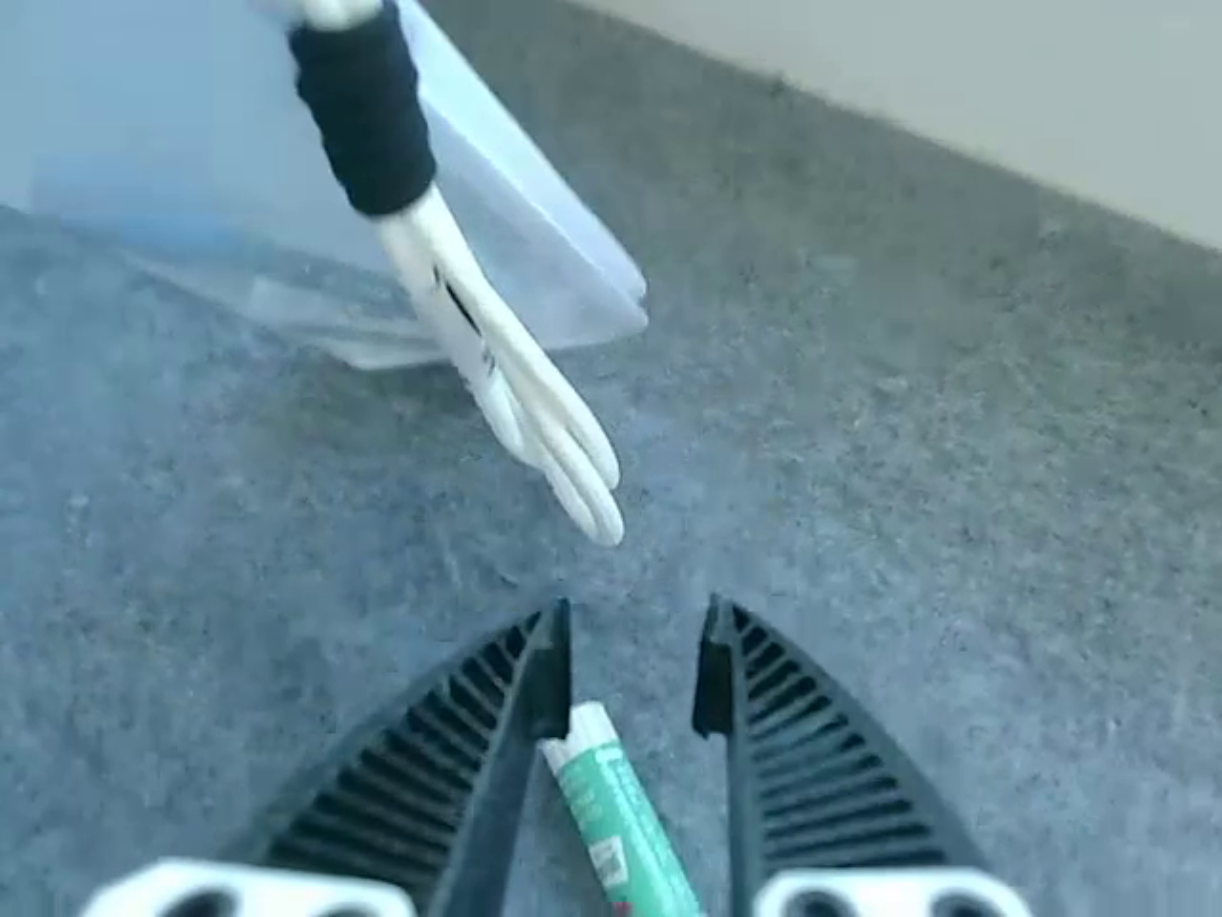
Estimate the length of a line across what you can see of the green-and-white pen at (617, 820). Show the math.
Physical size ≈ 2.0 cm
Edges: (581, 838), (652, 804)
Size in pixels = √((652 − 581)² + (838 − 804)²) = 79 px
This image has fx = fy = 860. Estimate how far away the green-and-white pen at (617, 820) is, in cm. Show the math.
Distance from the camera = focal length × physical size ÷ size in pixels = 860 × 2.0 ÷ 79 = 21.8 cm
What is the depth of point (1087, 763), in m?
0.246
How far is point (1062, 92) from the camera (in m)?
0.378
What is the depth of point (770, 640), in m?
0.115
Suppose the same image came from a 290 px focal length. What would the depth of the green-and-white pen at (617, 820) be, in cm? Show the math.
Distance from the camera = focal length × physical size ÷ size in pixels = 290 × 2.0 ÷ 79 = 7.3 cm
